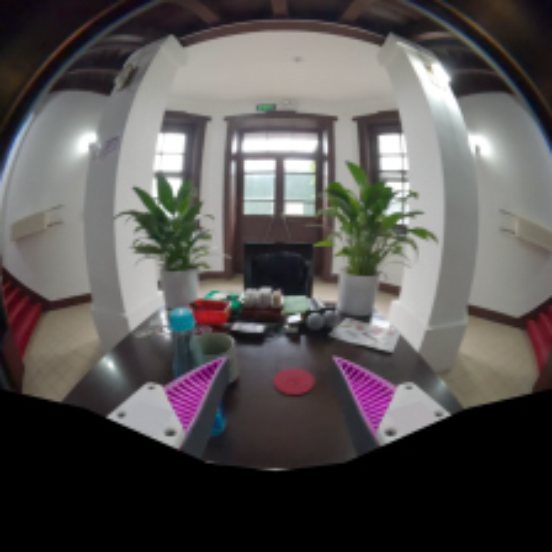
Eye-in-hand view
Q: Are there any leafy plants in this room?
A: Yes, there are two leafy potted plants.
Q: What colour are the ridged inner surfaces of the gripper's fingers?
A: Bright magenta or purple
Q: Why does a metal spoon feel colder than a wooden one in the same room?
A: Metal conducts heat away from your hand faster than wood does.
Q: Taking depth into account, what's the distance between the red round coaster near [294, 383] and pixel [264, 119]? (Unit: centimeters)
A: Estimated: 378.7 centimetres.
Q: Work out how far the spot near [272, 425] is from the dark wooden door near [279, 186]. (Unit: centimeters)
A: approx 374.8 centimetres
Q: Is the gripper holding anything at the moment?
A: No, the gripper is open with nothing between its fingers.
Q: please estimate depth for pixel [309, 92]
(Unit: centimeters)
A: Maybe 255.1 centimetres.
